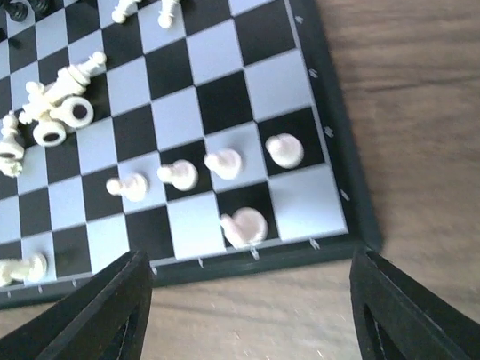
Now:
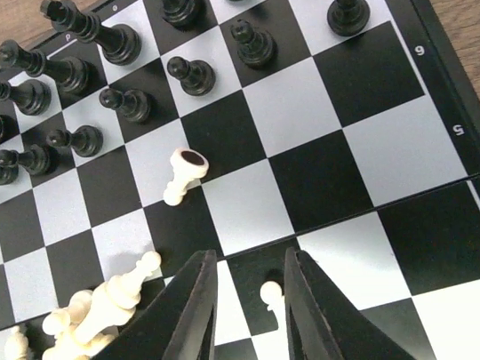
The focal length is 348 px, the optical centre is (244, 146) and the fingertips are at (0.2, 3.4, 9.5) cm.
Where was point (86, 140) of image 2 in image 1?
out of view
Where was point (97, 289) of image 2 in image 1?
[63, 70]
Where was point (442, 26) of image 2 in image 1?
out of view
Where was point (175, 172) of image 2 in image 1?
out of view
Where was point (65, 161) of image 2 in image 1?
[58, 5]
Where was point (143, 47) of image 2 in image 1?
out of view
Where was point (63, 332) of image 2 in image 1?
[36, 92]
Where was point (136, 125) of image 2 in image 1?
out of view
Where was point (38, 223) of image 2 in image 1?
[35, 45]
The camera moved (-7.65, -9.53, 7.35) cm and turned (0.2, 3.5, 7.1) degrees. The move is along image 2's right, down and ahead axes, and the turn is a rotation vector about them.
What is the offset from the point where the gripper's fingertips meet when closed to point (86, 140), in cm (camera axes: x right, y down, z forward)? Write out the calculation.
Match in image 1: out of view, so can't triangulate
Depth by eye: about 16.3 cm
Right of the camera = (x - centre x) * depth / focal length = (86 - 244) * 16.3 / 348 = -7.4 cm
Down from the camera = (y - centre y) * depth / focal length = (140 - 146) * 16.3 / 348 = -0.3 cm
From the fingertips = (right, down, depth) - fingertips = (-7.4, -0.3, 16.3) - (0.2, 3.4, 9.5) = (-7.6, -3.7, 6.8) cm
Between the fingers? no
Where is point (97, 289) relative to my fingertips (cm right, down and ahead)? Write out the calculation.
Match in image 1: (63, 70)
Lens distortion: small
Corrected for the turn = (63, 70) rotated by (-0.2, -3.5, -7.1) degrees = (27, 94)
Shift in y = 94 - 289 = -195 px
Pixels from centre = 94 - 146 = -52 px
Depth = (focal length * move down - pixels from centre * move ahead) / shift = (348 * (-9.53) - (-52) * 7.35) / (-195) = (-3316.44 - (-382.2)) / (-195) = -2934.24 / (-195) = 15.0 cm
Right of the camera: about -6.5 cm
Down from the camera: about 6.3 cm
From the fingertips = (right, down, depth) - fingertips = (-6.5, 6.3, 15.0) - (0.2, 3.4, 9.5) = (-6.7, 2.9, 5.5) cm
Between the fingers? no
